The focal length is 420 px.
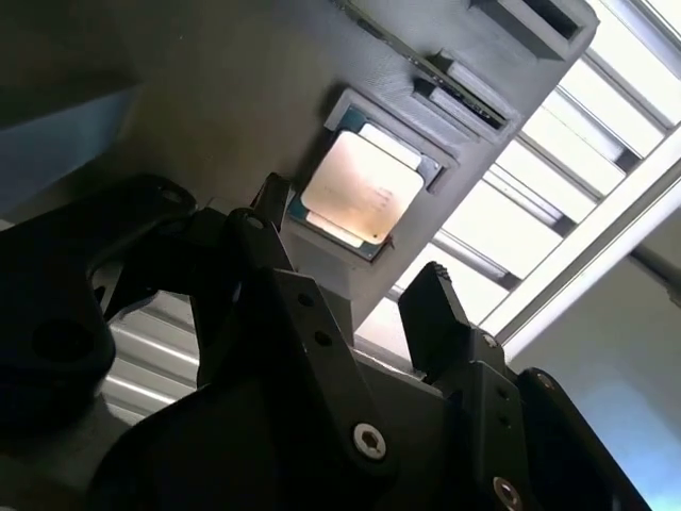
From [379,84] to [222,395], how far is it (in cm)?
14.2

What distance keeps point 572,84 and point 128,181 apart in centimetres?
18.1

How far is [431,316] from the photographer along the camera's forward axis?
14.0 cm

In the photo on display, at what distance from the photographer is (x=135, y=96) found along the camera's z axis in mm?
168

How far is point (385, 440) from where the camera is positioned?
0.211ft

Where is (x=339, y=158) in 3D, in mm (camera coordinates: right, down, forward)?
(0, -39, 170)

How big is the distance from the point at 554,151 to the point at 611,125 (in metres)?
0.027

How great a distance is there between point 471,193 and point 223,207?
0.387 feet

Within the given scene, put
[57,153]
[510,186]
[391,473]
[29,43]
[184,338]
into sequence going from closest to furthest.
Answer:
[391,473] → [57,153] → [29,43] → [510,186] → [184,338]

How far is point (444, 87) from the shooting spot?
0.153 meters

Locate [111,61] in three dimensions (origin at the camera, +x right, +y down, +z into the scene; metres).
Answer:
(-0.089, -0.075, 0.162)

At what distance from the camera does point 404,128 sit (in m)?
0.171

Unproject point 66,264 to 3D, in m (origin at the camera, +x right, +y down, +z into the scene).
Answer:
(-0.046, 0.002, 0.070)

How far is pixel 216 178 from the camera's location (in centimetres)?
18.7

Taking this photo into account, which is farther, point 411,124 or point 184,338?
point 184,338

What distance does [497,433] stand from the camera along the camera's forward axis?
0.079 metres

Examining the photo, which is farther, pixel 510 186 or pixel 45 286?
pixel 510 186

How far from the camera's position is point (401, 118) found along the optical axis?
17.7cm

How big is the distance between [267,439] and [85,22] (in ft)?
0.552

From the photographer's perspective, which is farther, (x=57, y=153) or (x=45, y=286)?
(x=57, y=153)

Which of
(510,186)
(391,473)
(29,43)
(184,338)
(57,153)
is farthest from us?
(184,338)

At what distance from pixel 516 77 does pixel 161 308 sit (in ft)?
0.672

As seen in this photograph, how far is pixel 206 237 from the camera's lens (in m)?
0.107
